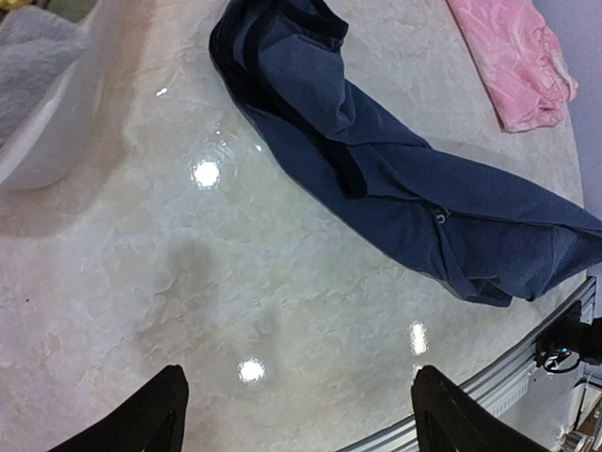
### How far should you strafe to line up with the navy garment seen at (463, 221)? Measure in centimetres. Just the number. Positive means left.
-19.7

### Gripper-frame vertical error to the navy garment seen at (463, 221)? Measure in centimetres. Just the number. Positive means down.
6.1

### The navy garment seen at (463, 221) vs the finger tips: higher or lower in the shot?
higher

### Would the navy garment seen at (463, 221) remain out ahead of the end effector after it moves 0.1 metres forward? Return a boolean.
true

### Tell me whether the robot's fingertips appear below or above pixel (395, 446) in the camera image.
above

